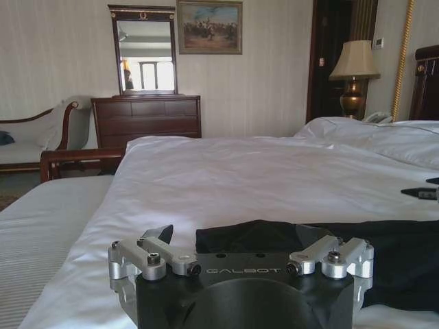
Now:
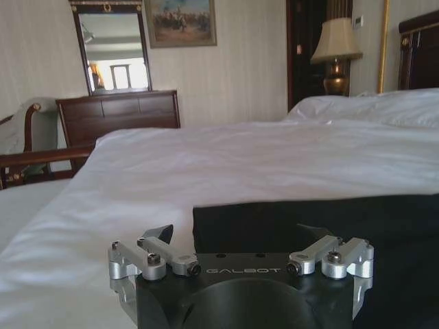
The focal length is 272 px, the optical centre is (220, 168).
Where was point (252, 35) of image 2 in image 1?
[276, 46]
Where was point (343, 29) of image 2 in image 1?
[363, 51]
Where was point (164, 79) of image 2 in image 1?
[190, 84]
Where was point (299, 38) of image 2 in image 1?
[322, 50]
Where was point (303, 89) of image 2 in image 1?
[322, 101]
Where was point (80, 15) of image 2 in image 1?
[118, 21]
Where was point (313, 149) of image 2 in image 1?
[303, 176]
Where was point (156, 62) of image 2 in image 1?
[183, 67]
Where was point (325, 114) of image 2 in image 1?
[331, 136]
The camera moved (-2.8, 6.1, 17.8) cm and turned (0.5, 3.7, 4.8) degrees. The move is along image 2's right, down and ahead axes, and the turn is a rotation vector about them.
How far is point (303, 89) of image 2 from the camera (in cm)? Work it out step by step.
In image 1: (322, 101)
Lens distortion: small
Corrected for the turn = (322, 101) rotated by (-0.5, -3.7, -4.8) degrees = (297, 98)
Disparity in y = 98 - 89 = 9 px, too small to triangulate
Depth: about 355.1 cm
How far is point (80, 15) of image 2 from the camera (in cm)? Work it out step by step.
In image 1: (118, 21)
Lens distortion: small
Corrected for the turn = (118, 21) rotated by (-0.5, -3.7, -4.8) degrees = (86, 30)
Disparity in y = 30 - 15 = 15 px
Pixels from centre = 30 - 168 = -138 px
Depth = (focal length * move down - pixels from centre * move ahead) / disparity = (272 * 6.1 - (-138) * 17.8) / 15 = (1659.2 - (-2456.4)) / 15 = 4115.6 / 15 = 274.4 cm
